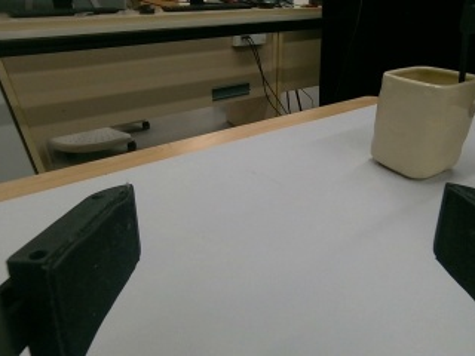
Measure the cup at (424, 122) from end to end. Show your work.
True size ≈ 9.9 cm
Edge pixels: (375, 112), (468, 131)
Apparent size = √((468 − 375)² + (131 − 112)²) = 95 px
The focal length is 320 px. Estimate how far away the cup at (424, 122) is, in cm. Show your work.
Depth = focal length × true size / apparent size = 320 × 9.9 / 95 = 33.3 cm
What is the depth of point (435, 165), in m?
0.35
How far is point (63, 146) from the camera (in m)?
1.67
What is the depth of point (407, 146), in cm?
34.6
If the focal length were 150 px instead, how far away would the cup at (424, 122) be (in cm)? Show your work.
Depth = focal length × true size / apparent size = 150 × 9.9 / 95 = 15.6 cm
